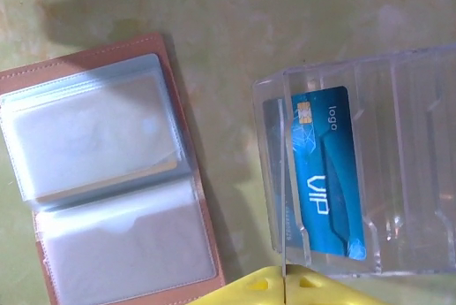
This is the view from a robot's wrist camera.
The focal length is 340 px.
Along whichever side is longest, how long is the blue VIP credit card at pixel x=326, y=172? Around 0.086 meters
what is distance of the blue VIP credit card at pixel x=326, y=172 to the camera Around 0.175 meters
